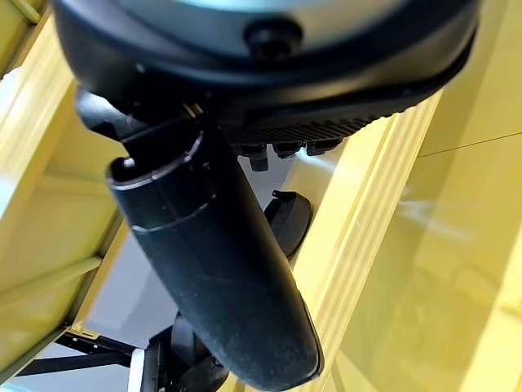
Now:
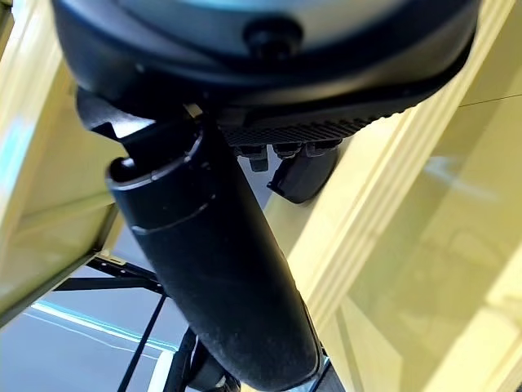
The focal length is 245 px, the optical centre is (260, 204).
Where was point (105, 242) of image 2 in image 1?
[77, 314]
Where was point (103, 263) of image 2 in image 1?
[74, 338]
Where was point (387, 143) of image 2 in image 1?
[356, 198]
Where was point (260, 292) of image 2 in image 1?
on the gripper
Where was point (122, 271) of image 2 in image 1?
[95, 346]
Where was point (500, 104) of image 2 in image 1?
[455, 152]
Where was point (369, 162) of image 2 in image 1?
[343, 216]
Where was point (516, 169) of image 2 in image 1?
[481, 211]
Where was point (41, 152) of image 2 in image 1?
[13, 229]
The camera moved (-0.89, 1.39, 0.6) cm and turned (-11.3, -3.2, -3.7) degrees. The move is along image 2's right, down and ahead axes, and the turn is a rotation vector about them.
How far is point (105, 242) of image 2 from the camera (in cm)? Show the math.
Match in image 1: (77, 314)
Lens distortion: small
With the camera's turn undone = (77, 314) rotated by (11.3, 3.2, 3.7) degrees = (103, 247)
Shift in y = 247 - 242 = 5 px, too small to triangulate
Estimated depth ≈ 69.4 cm
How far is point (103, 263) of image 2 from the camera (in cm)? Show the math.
Match in image 1: (74, 338)
Lens distortion: small
With the camera's turn undone = (74, 338) rotated by (11.3, 3.2, 3.7) degrees = (102, 267)
Shift in y = 267 - 263 = 4 px, too small to triangulate
Estimated depth ≈ 70.3 cm
